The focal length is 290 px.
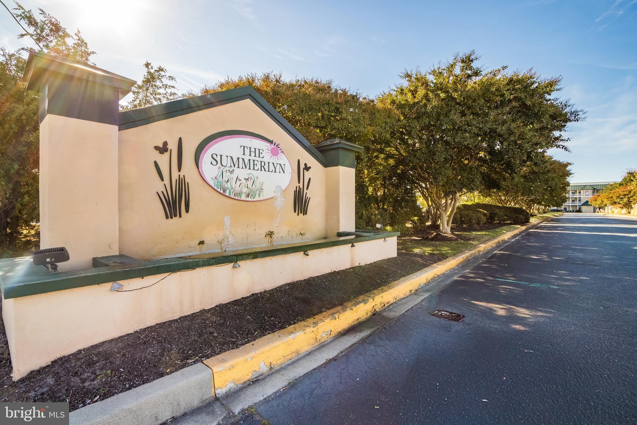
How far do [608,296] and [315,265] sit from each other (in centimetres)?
544

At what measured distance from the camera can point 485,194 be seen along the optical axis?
21359 millimetres

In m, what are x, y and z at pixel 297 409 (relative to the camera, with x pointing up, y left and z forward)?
(-1.66, 0.17, 2.41)

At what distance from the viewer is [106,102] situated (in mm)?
3615

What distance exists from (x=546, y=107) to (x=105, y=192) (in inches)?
505

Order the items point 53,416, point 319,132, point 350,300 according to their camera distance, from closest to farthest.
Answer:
point 53,416 < point 350,300 < point 319,132

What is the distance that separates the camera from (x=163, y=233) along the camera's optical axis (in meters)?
4.36

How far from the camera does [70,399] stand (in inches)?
85.5

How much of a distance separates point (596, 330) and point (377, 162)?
399 inches

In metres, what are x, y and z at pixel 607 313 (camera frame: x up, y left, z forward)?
(-1.58, -4.51, 4.47)

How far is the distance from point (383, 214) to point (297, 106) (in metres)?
6.15

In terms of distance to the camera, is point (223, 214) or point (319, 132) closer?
point (223, 214)

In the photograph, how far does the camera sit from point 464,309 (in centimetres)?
475

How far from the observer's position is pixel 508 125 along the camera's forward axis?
9.56m

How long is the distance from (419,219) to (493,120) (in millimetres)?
7082

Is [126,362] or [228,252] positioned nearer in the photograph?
[126,362]

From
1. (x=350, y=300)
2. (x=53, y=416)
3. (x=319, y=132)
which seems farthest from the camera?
(x=319, y=132)

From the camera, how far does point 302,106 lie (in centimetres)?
834

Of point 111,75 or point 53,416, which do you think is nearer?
point 53,416

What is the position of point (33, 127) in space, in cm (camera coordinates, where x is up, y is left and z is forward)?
(194, 651, 654)

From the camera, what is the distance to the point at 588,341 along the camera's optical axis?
357 cm

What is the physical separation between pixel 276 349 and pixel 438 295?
377 cm

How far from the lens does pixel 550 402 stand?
2.48 metres
